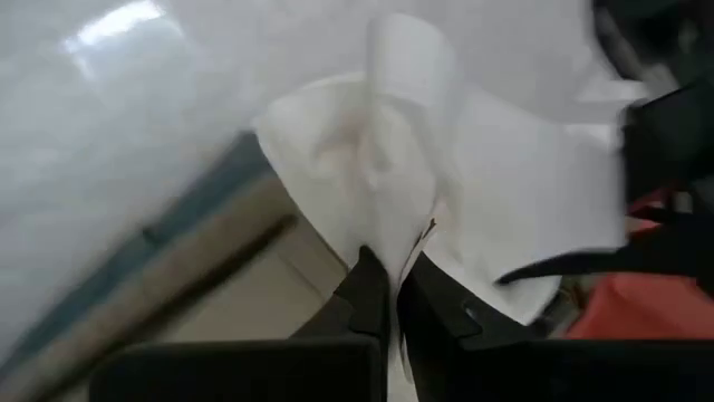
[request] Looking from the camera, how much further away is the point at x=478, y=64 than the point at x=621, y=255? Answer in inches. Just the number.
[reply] 8.1
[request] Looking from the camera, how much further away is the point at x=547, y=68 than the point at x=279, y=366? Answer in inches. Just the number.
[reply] 14.1
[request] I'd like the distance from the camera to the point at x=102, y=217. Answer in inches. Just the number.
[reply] 8.9
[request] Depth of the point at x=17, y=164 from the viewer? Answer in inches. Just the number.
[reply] 8.0
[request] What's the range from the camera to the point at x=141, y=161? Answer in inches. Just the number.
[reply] 9.1
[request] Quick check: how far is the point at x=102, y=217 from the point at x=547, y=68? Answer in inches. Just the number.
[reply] 17.1
